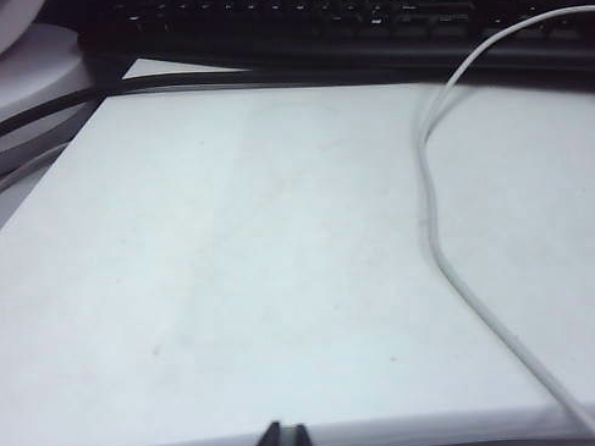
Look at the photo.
<question>How far is the keyboard located at (405, 0) from pixel (137, 334) in cm? Number only.</question>
<answer>28.2</answer>
<question>Camera distance of the keyboard located at (405, 0) in cm? Number only.</question>
<answer>36.9</answer>
<question>Would you say pixel (54, 381) sits under 10 centimeters away from the camera? True or false?</question>
<answer>false</answer>
<question>distance from pixel (56, 264) to pixel (407, 103) in cm? Number only.</question>
<answer>20.3</answer>
<question>Pixel (76, 93) closer than 70 centimeters to the lens? True or false?</question>
<answer>true</answer>
<question>Q: distance between pixel (54, 381) and pixel (523, 273) in cm? Number only.</question>
<answer>17.0</answer>
<question>Tell me: pixel (137, 334) or pixel (407, 103), which is nearer the camera?</question>
<answer>pixel (137, 334)</answer>
